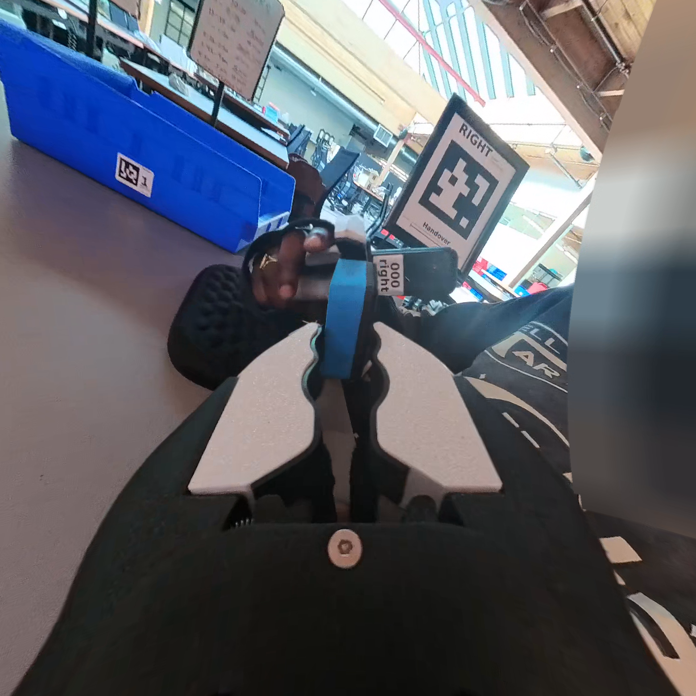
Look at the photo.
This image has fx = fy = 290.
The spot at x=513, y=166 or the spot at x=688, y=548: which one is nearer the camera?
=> spot at x=688, y=548
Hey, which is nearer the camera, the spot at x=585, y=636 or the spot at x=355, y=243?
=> spot at x=585, y=636
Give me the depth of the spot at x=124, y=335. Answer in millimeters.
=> 200
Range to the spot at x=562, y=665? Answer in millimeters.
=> 38
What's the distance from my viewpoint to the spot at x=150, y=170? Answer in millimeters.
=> 339
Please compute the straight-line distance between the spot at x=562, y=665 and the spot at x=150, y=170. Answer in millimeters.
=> 467
